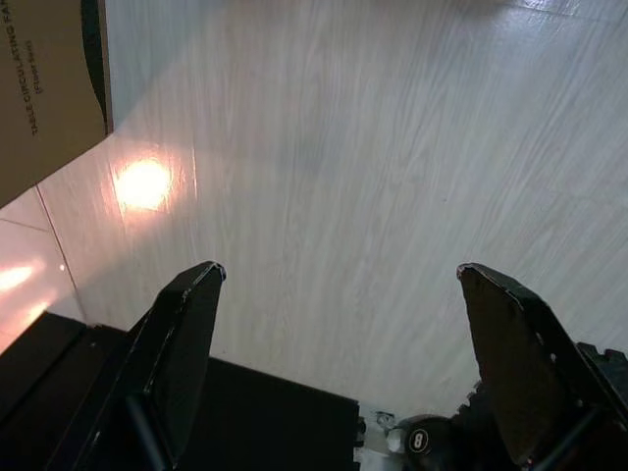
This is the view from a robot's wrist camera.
camera depth of the wooden floor at <343, 148> = 0.627 metres
depth reading for pixel <348, 19> = 0.512 metres
estimated depth of pixel <601, 67> = 0.501 metres
3D distance between pixel <562, 86> and pixel <550, 150> = 0.093 metres
direct distance the wooden floor at <343, 148>–pixel <12, 231> = 0.812 metres
